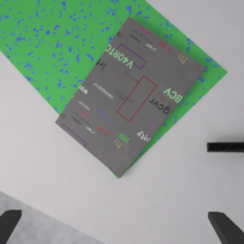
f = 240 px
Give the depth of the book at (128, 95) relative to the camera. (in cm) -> It's about 38.1 centimeters away.
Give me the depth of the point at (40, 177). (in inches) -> It's 16.8 inches away.
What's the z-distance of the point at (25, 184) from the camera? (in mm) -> I'd say 434 millimeters.
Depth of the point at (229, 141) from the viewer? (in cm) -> Roughly 35.6 centimeters from the viewpoint.
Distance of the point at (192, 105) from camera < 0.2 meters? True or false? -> false
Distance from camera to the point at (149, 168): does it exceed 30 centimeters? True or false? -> true
